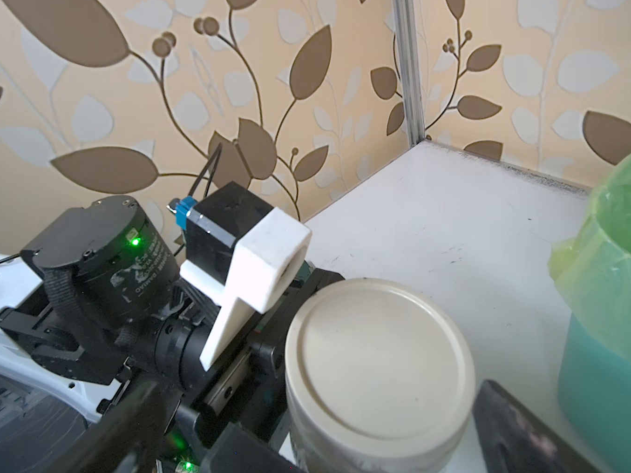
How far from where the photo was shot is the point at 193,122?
586 mm

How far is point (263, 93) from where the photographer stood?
0.628 m

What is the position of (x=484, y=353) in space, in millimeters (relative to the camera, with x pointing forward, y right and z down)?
(424, 225, 144)

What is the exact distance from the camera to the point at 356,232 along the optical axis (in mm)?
665

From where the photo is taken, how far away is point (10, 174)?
1.593ft

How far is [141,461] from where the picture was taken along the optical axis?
9.1 centimetres

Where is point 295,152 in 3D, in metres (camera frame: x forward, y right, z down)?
(0.723, -0.045, -0.185)

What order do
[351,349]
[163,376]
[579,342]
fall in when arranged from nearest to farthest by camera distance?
1. [351,349]
2. [163,376]
3. [579,342]

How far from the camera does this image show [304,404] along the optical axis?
120mm

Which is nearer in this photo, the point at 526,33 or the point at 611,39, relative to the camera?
the point at 611,39

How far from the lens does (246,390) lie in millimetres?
178

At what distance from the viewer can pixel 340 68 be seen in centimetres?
69.2

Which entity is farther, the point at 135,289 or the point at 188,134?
the point at 188,134

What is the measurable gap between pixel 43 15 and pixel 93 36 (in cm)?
5.9

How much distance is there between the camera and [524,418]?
0.075m

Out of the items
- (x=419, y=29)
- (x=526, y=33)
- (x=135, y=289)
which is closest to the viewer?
(x=135, y=289)

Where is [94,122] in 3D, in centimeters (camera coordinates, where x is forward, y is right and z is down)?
(50.9, -36.7, -17.8)

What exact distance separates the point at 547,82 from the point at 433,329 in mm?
620

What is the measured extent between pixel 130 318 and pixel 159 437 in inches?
4.56

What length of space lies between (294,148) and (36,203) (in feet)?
1.578

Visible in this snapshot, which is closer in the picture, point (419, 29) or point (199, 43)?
point (199, 43)

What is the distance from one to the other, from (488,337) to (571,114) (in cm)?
41.0

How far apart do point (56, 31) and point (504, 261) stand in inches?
29.77
